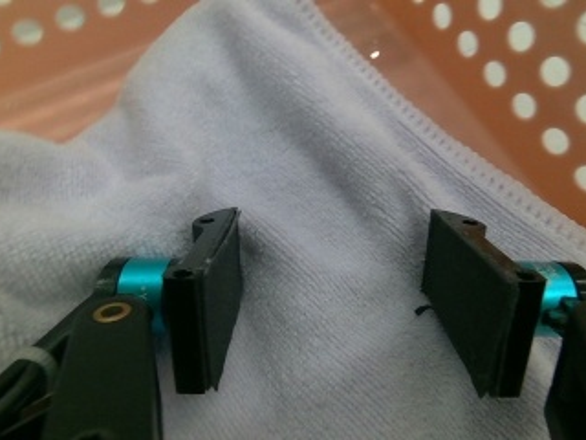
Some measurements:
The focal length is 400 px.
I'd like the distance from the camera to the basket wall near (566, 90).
0.118 m
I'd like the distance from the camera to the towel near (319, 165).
0.122 m
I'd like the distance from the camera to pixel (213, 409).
0.092 m
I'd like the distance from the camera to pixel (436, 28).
0.151 m
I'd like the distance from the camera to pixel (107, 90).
0.157 m
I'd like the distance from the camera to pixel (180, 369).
0.074 m
